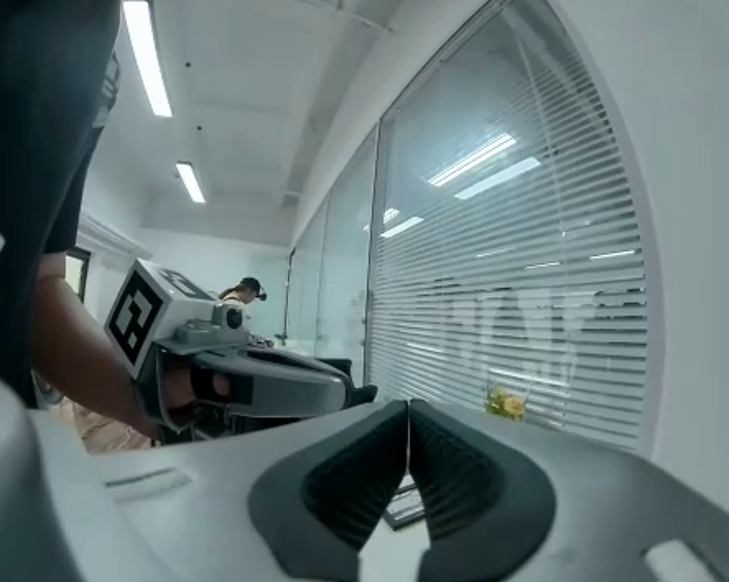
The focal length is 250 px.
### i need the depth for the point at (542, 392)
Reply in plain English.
The depth of the point at (542, 392) is 42.1 cm.

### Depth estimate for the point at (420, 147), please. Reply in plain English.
The range from the camera to the point at (420, 147) is 94.9 cm.

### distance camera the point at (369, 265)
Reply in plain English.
The point at (369, 265) sits 129.0 cm from the camera.

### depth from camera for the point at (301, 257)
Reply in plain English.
In camera coordinates, the point at (301, 257) has a depth of 365.8 cm.

